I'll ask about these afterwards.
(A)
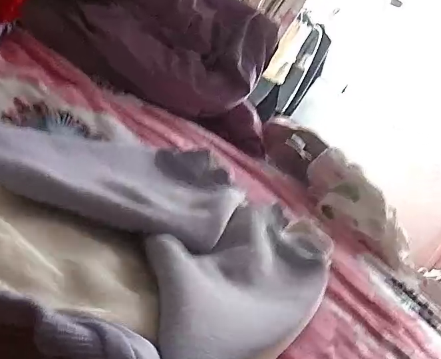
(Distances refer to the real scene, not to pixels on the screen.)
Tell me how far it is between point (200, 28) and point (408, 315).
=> 619 millimetres
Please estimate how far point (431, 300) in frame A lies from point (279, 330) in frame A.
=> 694 millimetres
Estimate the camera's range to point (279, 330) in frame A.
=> 268 millimetres
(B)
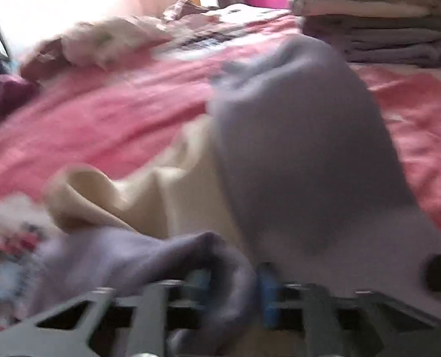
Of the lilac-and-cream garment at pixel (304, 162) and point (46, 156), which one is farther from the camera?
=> point (46, 156)
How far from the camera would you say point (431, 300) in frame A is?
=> 845 millimetres
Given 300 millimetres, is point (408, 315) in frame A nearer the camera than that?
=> no
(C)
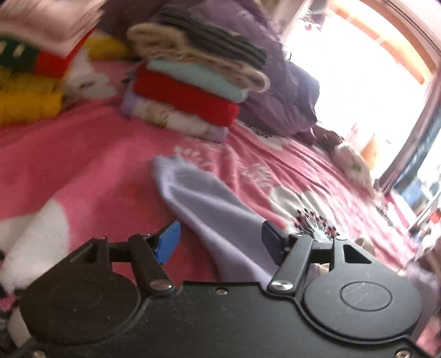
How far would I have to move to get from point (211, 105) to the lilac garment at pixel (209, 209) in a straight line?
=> 206 millimetres
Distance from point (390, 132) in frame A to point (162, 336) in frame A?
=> 3626 millimetres
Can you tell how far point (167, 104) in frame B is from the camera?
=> 377 millimetres
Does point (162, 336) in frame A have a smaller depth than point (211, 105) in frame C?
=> yes
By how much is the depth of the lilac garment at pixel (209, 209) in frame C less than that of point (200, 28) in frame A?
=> 685 millimetres
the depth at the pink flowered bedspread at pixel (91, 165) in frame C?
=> 183 millimetres
